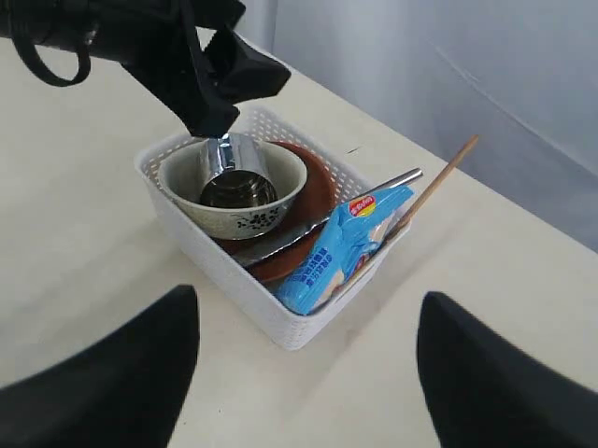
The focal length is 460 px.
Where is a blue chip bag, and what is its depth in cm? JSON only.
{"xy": [353, 232], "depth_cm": 33.3}
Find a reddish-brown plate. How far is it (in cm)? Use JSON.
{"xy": [314, 201], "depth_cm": 42.5}
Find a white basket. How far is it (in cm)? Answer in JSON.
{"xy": [291, 330], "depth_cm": 35.7}
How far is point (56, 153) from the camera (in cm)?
51.2
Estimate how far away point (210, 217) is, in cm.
36.5
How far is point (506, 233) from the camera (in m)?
0.515
